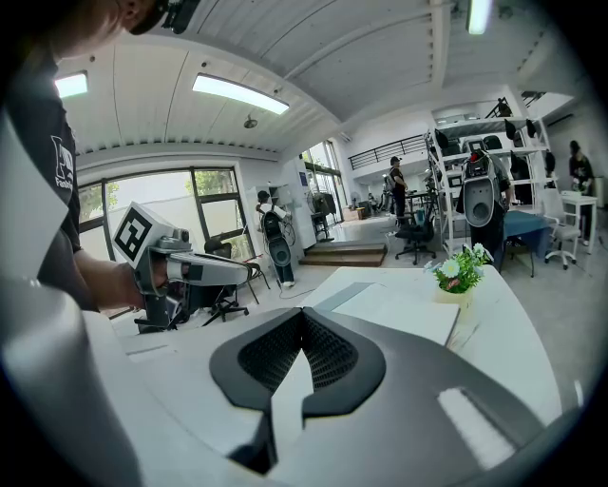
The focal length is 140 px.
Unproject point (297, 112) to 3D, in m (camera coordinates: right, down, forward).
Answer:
(-0.128, -2.235, 2.086)

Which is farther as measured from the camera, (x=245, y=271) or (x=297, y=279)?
(x=297, y=279)

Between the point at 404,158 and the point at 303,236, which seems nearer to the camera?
the point at 303,236

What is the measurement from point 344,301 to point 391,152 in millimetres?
7029

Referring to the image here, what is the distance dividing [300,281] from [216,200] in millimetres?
2370

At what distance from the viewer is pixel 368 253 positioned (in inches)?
100.67

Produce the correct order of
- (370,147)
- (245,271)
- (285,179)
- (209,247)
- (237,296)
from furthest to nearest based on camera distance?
(370,147) → (285,179) → (237,296) → (209,247) → (245,271)

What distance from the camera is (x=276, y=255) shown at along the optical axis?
1996 mm

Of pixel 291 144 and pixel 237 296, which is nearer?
pixel 237 296

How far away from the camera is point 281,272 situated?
7.628ft

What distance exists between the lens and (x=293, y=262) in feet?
10.590

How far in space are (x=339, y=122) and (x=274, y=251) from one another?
8.822ft

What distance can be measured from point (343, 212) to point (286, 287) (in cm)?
423.1

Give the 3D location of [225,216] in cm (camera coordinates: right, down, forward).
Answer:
(-174.8, -47.3, 291.2)

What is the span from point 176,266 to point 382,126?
7.666 meters

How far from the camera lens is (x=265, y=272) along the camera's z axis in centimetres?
296.7

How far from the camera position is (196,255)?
0.188 metres

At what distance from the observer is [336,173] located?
523.5 cm

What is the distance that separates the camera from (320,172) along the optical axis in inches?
192.38

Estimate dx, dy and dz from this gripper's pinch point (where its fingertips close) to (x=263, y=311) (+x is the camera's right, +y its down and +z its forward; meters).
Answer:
(-0.541, 0.923, 1.636)

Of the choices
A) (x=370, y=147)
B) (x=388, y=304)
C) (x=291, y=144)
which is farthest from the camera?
(x=370, y=147)

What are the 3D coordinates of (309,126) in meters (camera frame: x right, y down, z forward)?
(0.090, -2.369, 2.625)

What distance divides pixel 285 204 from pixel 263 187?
582 millimetres

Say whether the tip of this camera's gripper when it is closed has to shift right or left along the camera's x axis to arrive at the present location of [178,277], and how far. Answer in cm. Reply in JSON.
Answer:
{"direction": "left", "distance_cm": 15.2}

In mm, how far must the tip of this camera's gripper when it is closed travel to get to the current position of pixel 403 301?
291

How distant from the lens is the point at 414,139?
4677 millimetres

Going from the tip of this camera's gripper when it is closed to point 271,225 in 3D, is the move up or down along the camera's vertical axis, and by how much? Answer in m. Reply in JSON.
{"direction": "up", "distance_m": 0.216}
